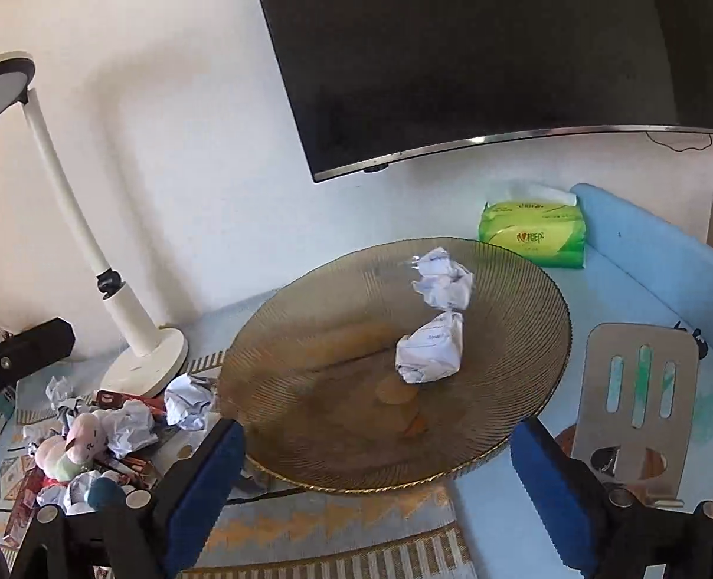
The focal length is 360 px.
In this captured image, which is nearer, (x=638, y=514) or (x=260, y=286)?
(x=638, y=514)

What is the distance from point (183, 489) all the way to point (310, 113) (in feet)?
1.079

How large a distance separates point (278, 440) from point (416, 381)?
121 millimetres

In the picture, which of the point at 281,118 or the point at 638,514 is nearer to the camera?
the point at 638,514

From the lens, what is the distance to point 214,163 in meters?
0.425

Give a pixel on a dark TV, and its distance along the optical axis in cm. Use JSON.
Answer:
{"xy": [490, 22], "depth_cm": 27.7}

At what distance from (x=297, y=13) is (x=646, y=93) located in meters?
0.420

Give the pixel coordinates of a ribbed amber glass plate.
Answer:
[301, 377]

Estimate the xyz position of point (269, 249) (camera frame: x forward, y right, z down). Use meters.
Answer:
(0.492, -0.120, -0.057)

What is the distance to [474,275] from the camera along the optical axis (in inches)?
12.67

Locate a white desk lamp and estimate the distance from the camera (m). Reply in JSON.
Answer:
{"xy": [145, 359], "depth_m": 0.445}

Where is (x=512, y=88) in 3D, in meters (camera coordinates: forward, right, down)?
(0.313, 0.157, -0.214)

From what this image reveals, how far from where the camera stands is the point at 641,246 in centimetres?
31.4

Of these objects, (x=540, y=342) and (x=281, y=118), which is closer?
(x=540, y=342)

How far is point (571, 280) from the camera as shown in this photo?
14.44 inches

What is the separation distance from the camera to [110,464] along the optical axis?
282 millimetres

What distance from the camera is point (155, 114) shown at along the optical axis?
1.248 ft

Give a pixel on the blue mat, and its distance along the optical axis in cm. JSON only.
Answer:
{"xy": [667, 270], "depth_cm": 27.8}

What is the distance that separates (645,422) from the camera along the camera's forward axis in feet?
0.436

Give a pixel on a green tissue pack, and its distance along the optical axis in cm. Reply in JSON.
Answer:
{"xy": [535, 234], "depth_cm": 38.8}

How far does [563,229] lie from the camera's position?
36.9 centimetres

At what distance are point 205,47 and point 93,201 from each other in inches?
10.38

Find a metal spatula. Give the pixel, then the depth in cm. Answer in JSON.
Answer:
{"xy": [638, 388], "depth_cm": 14.0}
